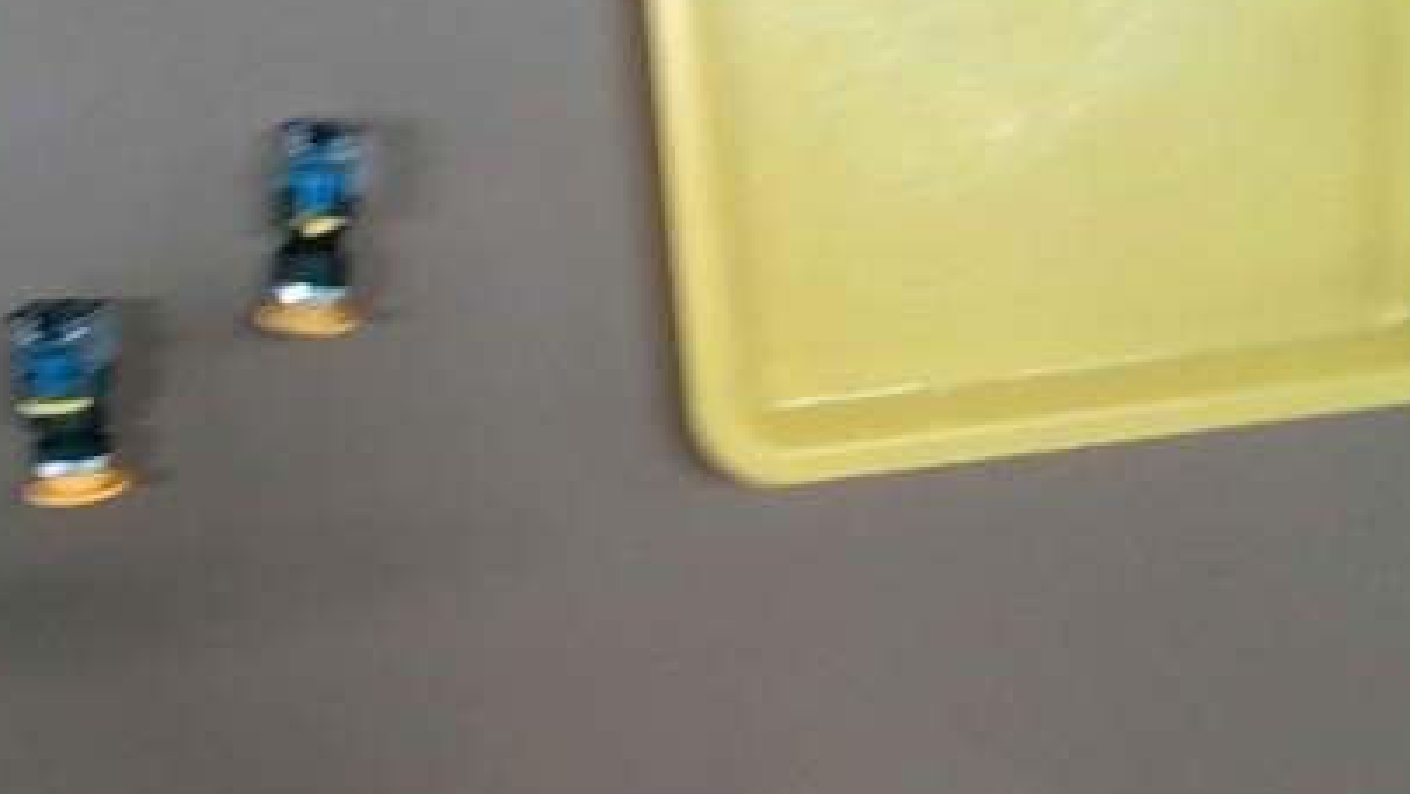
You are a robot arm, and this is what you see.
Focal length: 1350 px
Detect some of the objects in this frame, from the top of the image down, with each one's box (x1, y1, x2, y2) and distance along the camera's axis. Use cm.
1. small blue figurine: [254, 118, 366, 338]; 49.8 cm
2. small blue figurine: [7, 299, 132, 508]; 51.2 cm

